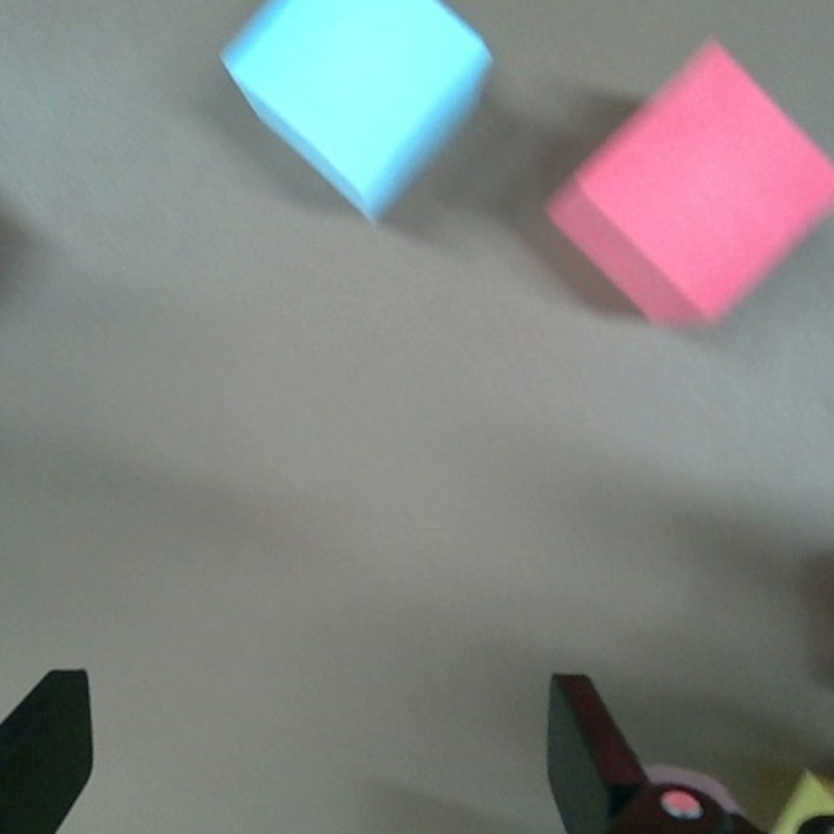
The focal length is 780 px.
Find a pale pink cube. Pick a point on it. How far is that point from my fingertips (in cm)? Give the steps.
Where the fingertips would meet: at (319, 717), depth ≈ 16.4 cm
Pale pink cube: at (708, 187), depth ≈ 24.2 cm
Ahead = object depth - fingertip depth = 24.2 - 16.4 = 7.8 cm
Right of the fingertips ≈ 11.7 cm
Down from the fingertips ≈ -13.6 cm
Total distance = √(ahead² + right² + down²) = √(7.8² + 11.7² + (-13.6)²) = 19.6 cm
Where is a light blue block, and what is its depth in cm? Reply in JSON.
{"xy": [354, 63], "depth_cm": 24.1}
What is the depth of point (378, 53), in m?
0.241
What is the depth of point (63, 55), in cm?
30.5
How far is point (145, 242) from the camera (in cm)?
31.2
